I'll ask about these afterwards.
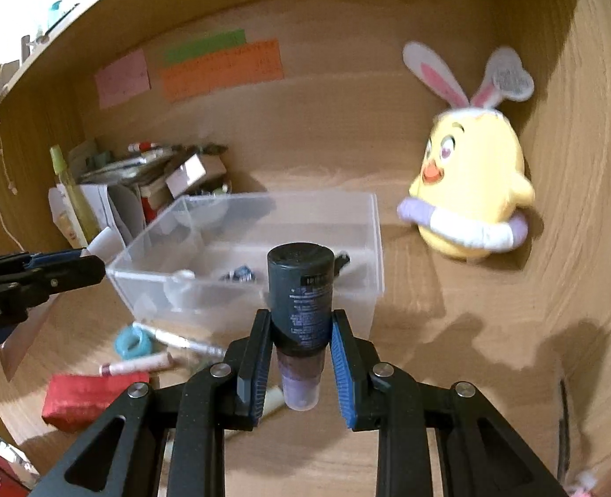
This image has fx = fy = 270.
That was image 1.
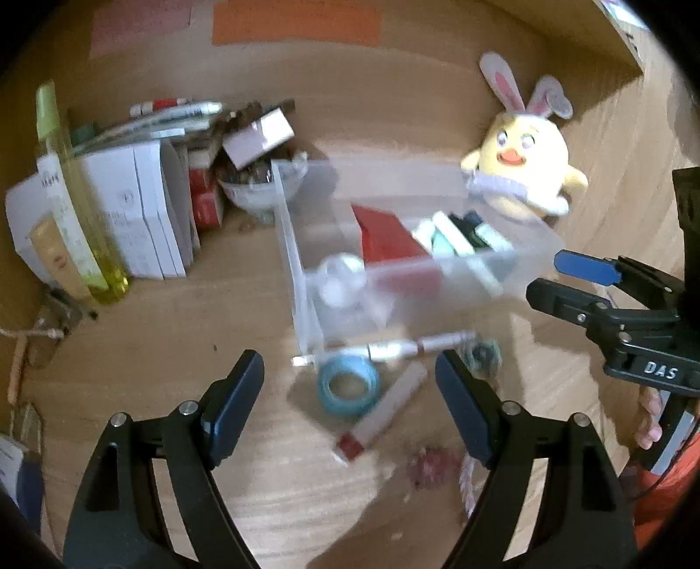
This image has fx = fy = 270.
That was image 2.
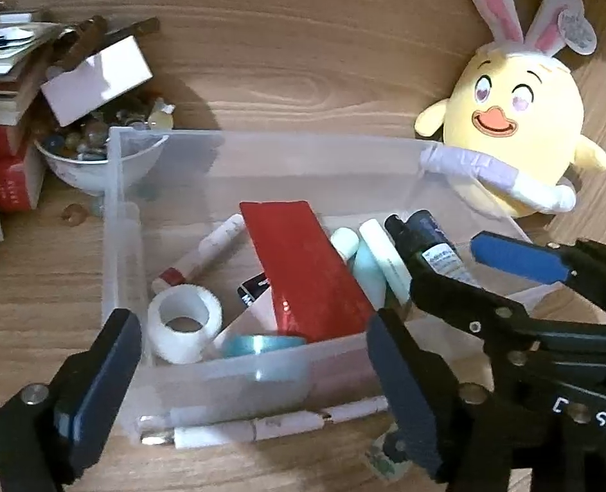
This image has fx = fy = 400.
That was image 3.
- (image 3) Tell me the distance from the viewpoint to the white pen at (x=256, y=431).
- 0.178 meters
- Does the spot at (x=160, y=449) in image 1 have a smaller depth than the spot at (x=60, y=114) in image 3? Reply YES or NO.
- YES
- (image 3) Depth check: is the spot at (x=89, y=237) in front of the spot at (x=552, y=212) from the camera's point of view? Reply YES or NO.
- YES
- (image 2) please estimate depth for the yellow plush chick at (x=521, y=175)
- 0.299 meters
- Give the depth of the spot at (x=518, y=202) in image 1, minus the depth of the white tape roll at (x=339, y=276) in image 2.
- 0.055 meters
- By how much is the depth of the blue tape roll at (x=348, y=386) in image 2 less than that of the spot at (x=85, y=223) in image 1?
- 0.160 meters
